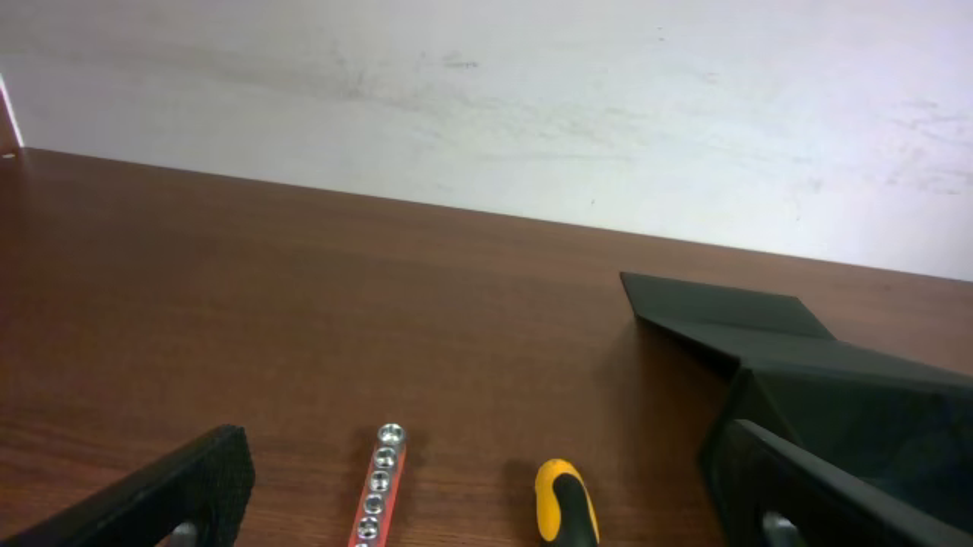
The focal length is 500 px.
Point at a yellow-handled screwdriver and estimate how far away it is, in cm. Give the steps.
Pixel: (566, 509)
Endpoints: (538, 505), (591, 501)
Apparent span = √((591 − 538)² + (505 − 501)²) = 53 px
True span ≈ 2.7 cm
Depth = focal length × true span / apparent span = 500 × 2.7 / 53 = 25.5 cm
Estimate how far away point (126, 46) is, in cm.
53.1
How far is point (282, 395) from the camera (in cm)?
31.6
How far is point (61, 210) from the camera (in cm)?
47.1
